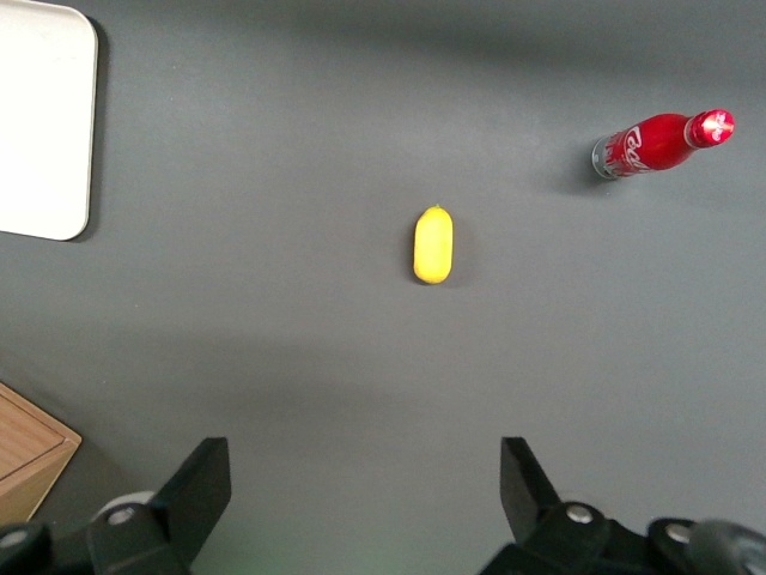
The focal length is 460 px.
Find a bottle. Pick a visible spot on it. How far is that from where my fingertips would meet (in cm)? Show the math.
Where the fingertips would meet: pixel (359, 446), depth ≈ 15.5 cm
Bottle: pixel (666, 138), depth ≈ 39.8 cm
Ahead = object depth - fingertip depth = 39.8 - 15.5 = 24.3 cm
Right of the fingertips ≈ 25.2 cm
Down from the fingertips ≈ -18.4 cm
Distance = √(ahead² + right² + down²) = √(24.3² + 25.2² + (-18.4)²) = 39.5 cm
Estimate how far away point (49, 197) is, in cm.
55.0
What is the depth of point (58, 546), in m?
0.10
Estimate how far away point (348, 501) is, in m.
0.60
